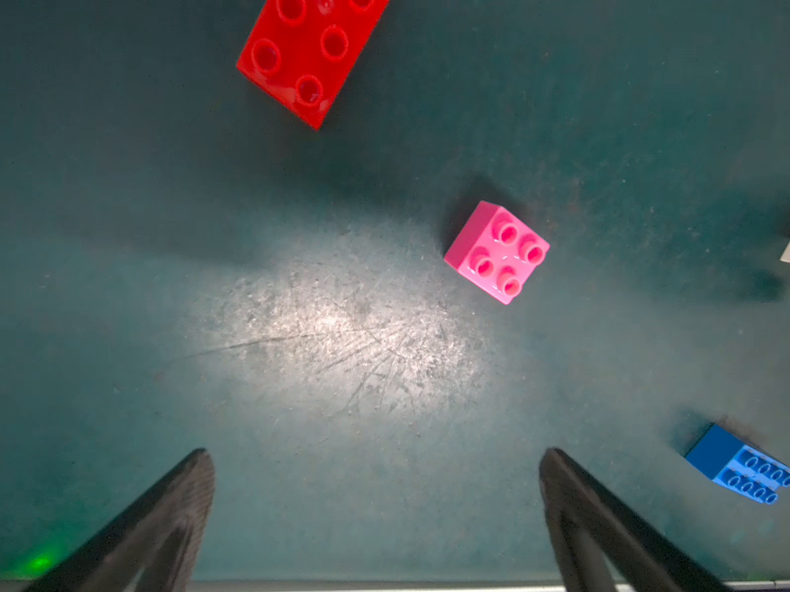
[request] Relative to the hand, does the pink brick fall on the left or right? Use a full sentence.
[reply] The pink brick lies to the gripper's right.
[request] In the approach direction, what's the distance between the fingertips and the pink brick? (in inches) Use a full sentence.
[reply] The along-axis distance from the fingertips to the pink brick works out to 3 inches.
